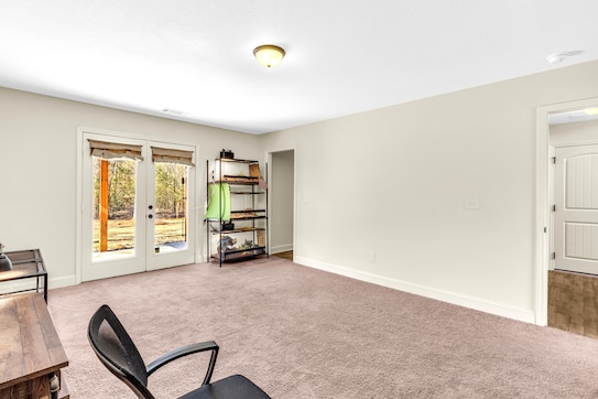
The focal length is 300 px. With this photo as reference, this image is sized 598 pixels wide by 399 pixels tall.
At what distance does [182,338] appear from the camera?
8.32 feet

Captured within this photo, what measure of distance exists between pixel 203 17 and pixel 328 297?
3093mm

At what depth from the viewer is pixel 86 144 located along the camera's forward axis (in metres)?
3.94

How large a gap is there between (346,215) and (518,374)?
272 cm

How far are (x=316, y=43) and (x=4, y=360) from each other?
2607 millimetres

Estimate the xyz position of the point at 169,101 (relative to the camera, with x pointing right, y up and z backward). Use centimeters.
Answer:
(-171, 128, -385)

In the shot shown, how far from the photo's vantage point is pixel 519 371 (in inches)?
88.1

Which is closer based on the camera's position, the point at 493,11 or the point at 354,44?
the point at 493,11

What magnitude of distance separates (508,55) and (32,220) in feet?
17.4

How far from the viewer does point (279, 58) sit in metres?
2.46

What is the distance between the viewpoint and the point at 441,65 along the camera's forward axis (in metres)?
2.85

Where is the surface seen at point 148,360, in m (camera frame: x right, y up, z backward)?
(-1.12, -1.19, -2.19)

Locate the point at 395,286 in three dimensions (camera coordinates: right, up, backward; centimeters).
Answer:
(125, -113, -405)

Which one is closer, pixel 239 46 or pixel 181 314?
pixel 239 46

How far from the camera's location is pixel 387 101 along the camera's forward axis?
3960 mm

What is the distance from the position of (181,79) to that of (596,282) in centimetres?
598

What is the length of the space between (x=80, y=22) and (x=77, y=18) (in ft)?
0.17

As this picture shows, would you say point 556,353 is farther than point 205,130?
No

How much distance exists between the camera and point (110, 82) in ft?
10.3

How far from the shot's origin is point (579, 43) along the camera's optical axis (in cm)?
247

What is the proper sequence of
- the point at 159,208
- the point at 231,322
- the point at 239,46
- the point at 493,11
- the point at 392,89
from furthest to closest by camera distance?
the point at 159,208 > the point at 392,89 > the point at 231,322 > the point at 239,46 > the point at 493,11

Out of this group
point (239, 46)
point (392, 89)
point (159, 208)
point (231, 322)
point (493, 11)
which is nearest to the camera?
point (493, 11)

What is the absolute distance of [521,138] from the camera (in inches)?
123
